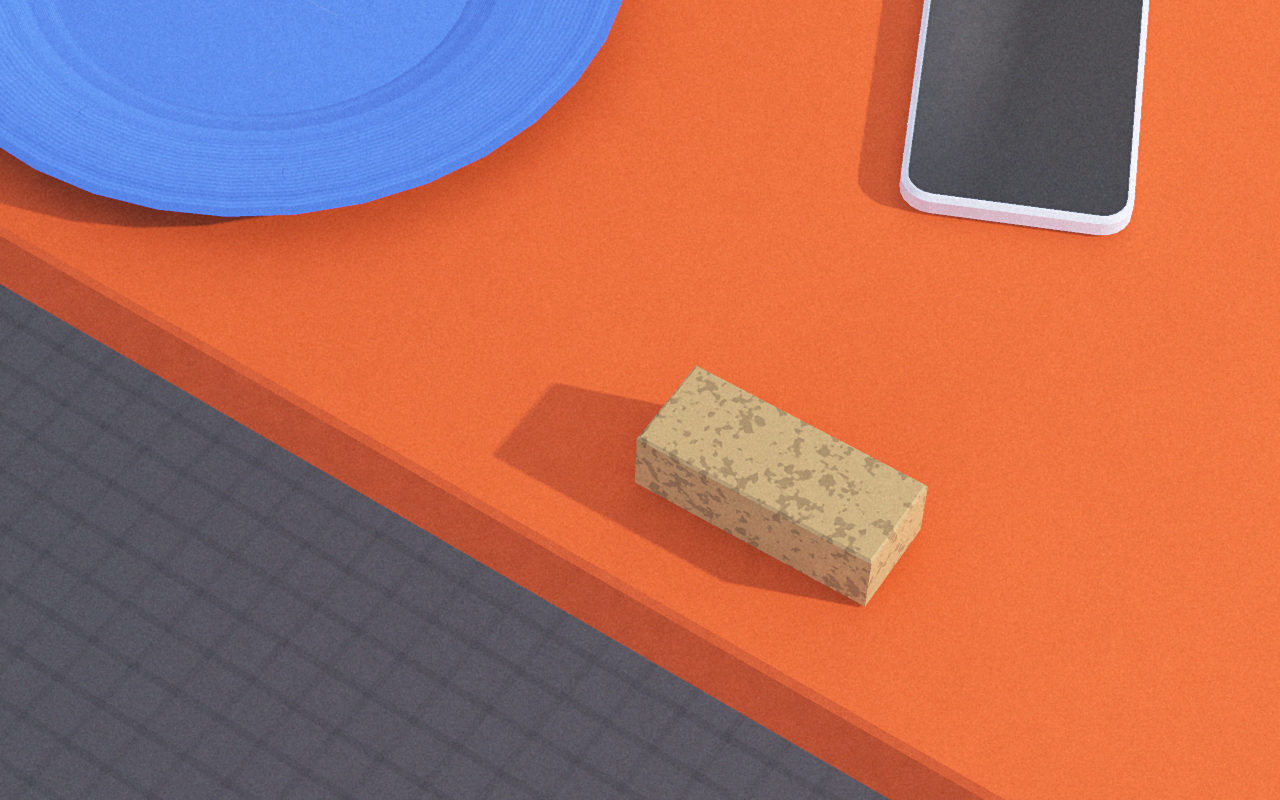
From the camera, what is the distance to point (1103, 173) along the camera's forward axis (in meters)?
0.936

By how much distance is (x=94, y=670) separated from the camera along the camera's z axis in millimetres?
1905

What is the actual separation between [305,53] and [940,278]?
20.9 cm

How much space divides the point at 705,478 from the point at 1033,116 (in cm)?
17.8

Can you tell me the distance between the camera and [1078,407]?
0.894m

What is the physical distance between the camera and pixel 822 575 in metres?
0.851

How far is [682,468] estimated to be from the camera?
85.3cm

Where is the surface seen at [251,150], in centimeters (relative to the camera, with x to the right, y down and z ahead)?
(-11.6, -7.4, 93.0)

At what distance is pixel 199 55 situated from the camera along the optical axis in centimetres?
96.1

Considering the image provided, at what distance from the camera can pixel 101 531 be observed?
1.967 meters

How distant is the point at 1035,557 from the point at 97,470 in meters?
1.221

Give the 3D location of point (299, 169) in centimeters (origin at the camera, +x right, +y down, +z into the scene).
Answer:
(-10.1, -6.8, 92.4)

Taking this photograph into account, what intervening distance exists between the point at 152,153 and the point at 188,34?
0.185ft

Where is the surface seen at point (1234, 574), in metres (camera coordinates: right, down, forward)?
(0.164, 0.048, 0.860)

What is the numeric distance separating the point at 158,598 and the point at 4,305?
0.261 metres

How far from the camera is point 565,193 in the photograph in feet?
3.073

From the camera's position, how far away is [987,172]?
0.935 meters

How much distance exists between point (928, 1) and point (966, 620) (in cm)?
22.5
